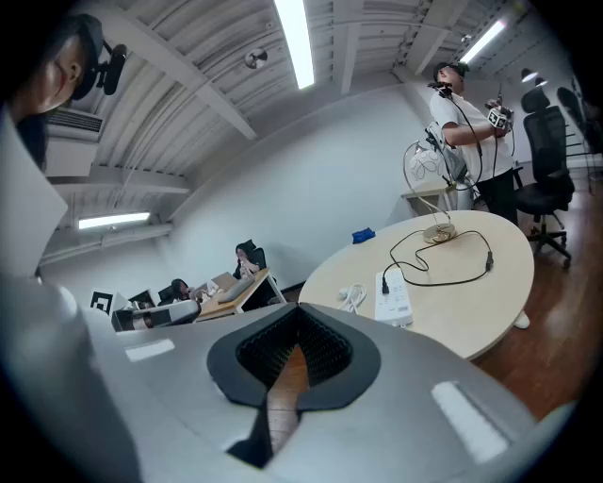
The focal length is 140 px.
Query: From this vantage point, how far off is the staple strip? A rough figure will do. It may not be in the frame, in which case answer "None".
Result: None
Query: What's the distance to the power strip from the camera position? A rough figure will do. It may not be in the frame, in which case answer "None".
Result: 0.3 meters
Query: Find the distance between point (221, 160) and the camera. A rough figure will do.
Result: 1.8 meters
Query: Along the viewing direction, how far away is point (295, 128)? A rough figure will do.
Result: 1.7 meters
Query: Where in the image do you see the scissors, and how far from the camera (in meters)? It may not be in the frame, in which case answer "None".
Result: None
